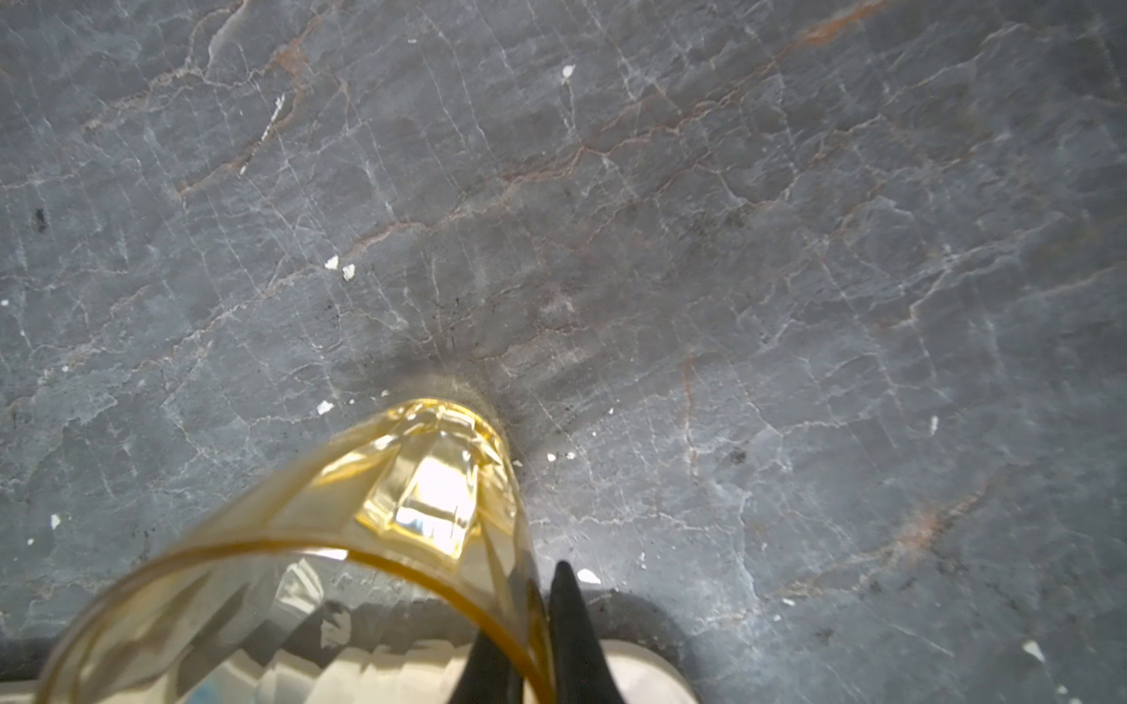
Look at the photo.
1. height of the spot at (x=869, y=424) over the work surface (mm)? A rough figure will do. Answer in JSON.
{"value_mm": 0}
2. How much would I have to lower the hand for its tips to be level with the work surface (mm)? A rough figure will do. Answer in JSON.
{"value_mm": 59}
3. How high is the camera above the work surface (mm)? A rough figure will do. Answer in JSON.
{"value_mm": 149}
